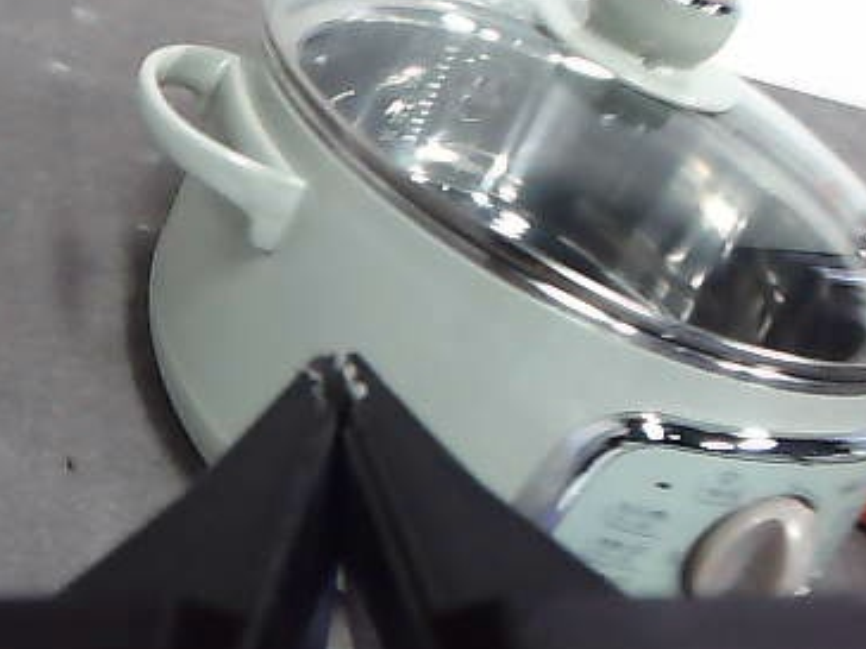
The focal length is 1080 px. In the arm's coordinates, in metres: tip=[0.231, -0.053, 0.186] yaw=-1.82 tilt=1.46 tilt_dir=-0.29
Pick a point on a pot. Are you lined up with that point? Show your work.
Pot: pixel (474, 253)
Spot straight below the gripper: below the image
Error right in the image ≈ 0.049 m
Error up in the image ≈ 0.117 m
Image right, in the arm's axes = (cos(yaw), sin(yaw)) = (cos(-1.82), sin(-1.82)) = (-0.247, -0.969)
Image up, in the arm's axes = (-sin(yaw), cos(yaw)) = (0.969, -0.247)
Move = error right × image right + error up × image up = 0.049 × (-0.247, -0.969) + 0.117 × (0.969, -0.247) = (0.101, -0.076) m
Goal = tip + move = (0.231, -0.053) + (0.101, -0.076) = (0.332, -0.129) m
Length of the move = √(0.101² + (-0.076)²) = 0.126 m
Lined up (within 0.02 m)? 0.126 ≥ 0.02, so no
